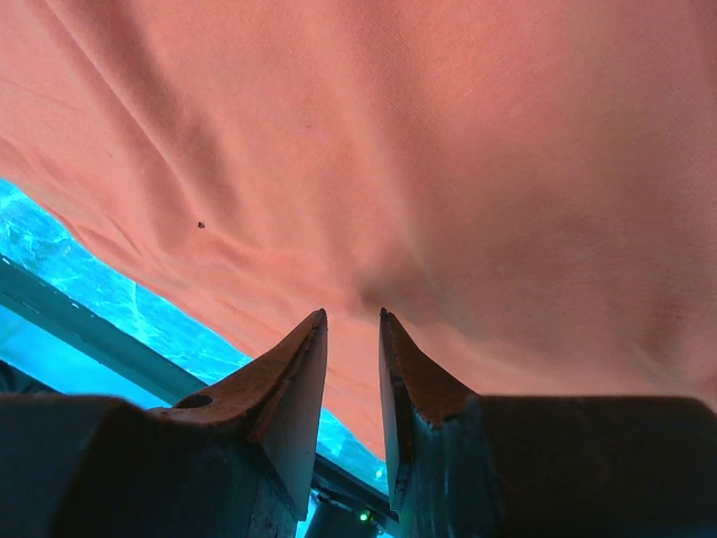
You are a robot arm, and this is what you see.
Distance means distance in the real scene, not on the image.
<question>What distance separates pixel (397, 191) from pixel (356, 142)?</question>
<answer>1.7 centimeters</answer>
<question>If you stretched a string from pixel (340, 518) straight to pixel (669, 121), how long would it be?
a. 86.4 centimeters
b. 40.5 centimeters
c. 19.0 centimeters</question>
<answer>b. 40.5 centimeters</answer>
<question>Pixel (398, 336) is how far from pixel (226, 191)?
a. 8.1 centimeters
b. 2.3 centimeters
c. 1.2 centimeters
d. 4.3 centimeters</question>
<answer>a. 8.1 centimeters</answer>
